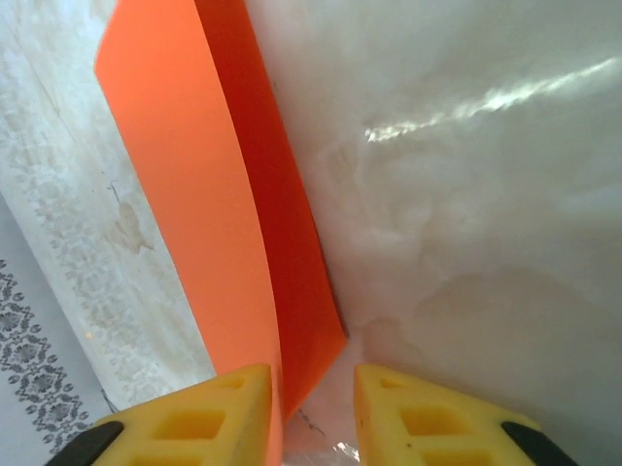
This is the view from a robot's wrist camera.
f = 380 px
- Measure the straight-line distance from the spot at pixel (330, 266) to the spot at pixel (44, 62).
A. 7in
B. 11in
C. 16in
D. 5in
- A.
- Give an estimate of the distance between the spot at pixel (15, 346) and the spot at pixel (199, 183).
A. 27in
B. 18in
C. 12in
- A.
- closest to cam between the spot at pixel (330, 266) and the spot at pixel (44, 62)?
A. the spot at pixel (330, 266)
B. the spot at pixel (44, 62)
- A.
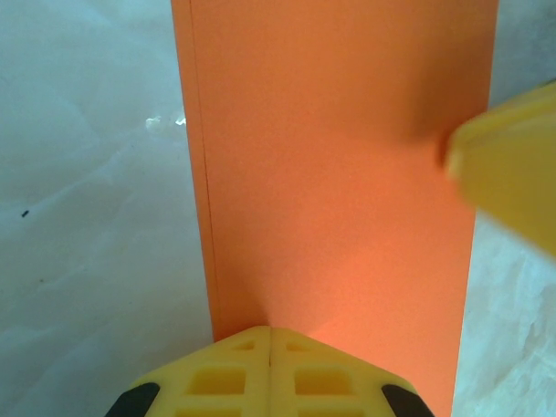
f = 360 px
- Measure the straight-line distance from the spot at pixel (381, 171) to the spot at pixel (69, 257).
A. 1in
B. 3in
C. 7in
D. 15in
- B.
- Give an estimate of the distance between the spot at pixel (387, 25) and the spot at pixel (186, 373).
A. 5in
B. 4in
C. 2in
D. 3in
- B.
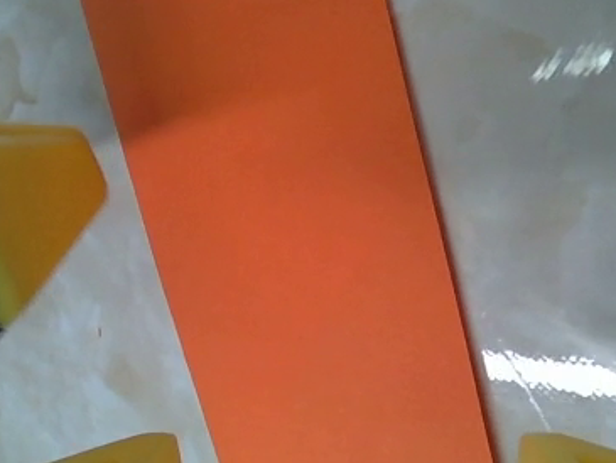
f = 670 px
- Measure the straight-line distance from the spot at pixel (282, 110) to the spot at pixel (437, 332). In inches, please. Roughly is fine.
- 2in
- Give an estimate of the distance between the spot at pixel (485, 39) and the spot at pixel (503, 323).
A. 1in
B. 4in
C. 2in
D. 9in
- C.
